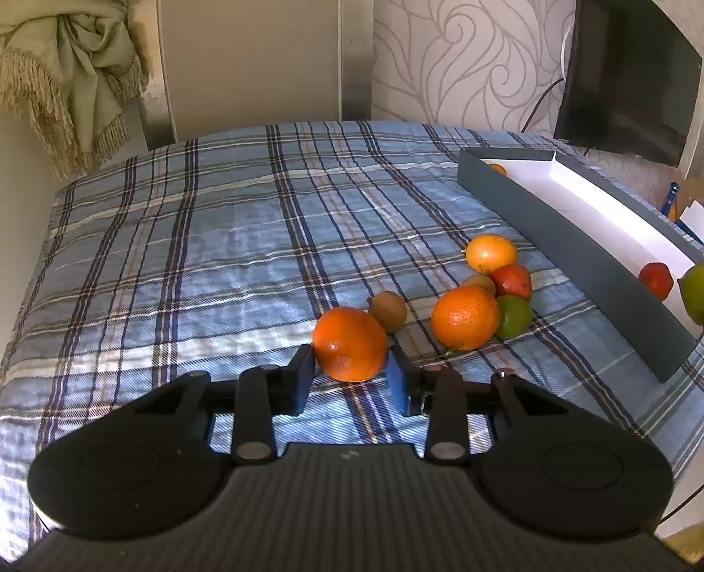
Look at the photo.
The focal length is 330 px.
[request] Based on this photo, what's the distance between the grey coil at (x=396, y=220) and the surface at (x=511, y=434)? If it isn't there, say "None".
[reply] None
[request] Locate a plaid bedspread with one point. If it isn't there, say "None".
[reply] (x=176, y=264)
